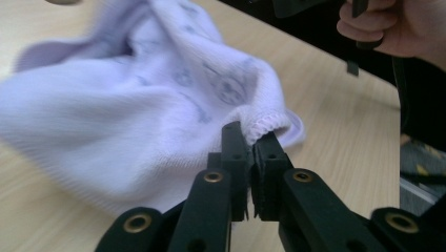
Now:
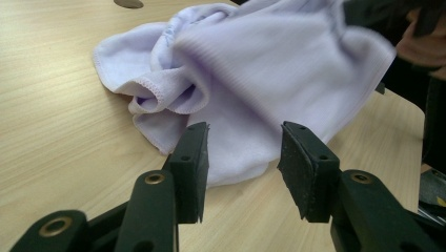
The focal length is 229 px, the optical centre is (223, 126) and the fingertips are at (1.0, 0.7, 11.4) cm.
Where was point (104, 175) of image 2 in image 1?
[15, 231]
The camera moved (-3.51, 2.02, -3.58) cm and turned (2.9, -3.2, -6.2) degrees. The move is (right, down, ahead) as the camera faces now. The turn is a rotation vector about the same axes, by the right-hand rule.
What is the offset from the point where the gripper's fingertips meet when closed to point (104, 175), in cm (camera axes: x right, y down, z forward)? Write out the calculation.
In image 1: (15, 231)
Lens distortion: small
Without the rotation = (15, 231) rotated by (-2.9, 3.2, 6.2) degrees = (23, 218)
Disparity in x = 23 - 104 = -81 px
Pixels from centre = 23 - 223 = -200 px
Depth = (focal length · move right - pixels from centre · move ahead) / disparity = (229 · (-3.51) - (-200) · (-3.58)) / (-81) = (-803.79 - 716) / (-81) = -1519.79 / (-81) = 18.8 cm
Right of the camera = (x - centre x) · depth / focal length = (104 - 223) · 18.8 / 229 = -9.8 cm
Down from the camera = (y - centre y) · depth / focal length = (175 - 126) · 18.8 / 229 = 4.0 cm
From the fingertips = (right, down, depth) - fingertips = (-9.8, 4.0, 18.8) - (1.0, 0.7, 11.4) = (-10.8, 3.3, 7.4) cm
Between the fingers? no
